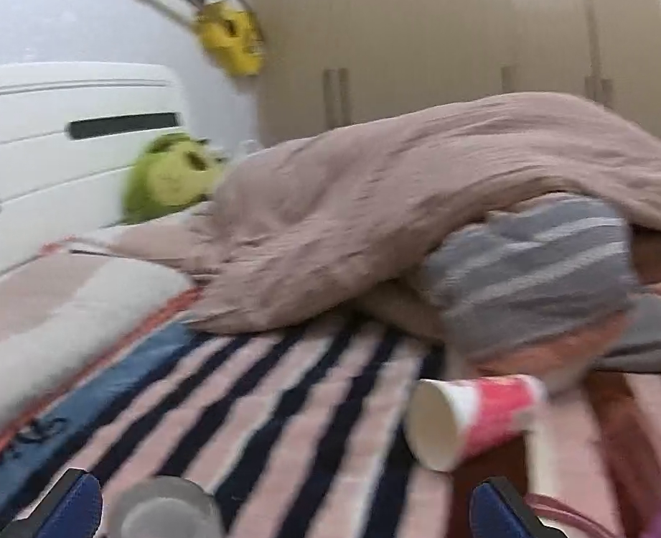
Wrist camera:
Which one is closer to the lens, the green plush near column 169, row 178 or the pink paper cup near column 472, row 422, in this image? The pink paper cup.
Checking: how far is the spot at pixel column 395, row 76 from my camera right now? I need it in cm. About 199.2 cm.
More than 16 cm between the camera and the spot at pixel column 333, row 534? Yes.
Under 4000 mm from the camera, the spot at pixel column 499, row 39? Yes.
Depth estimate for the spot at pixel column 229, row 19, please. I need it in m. About 1.800 m.
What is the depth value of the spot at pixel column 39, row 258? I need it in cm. About 81.0 cm.
